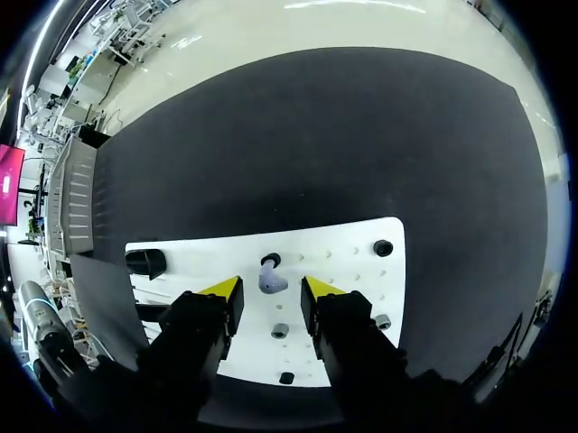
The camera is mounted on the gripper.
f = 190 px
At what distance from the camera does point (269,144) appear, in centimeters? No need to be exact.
Its depth is about 15 centimeters.

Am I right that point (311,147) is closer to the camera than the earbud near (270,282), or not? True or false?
False.

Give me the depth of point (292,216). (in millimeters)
It's about 144 millimeters away.

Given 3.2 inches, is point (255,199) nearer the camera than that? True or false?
False.

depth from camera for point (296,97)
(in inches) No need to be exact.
6 inches from the camera.

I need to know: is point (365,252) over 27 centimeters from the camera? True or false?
False.

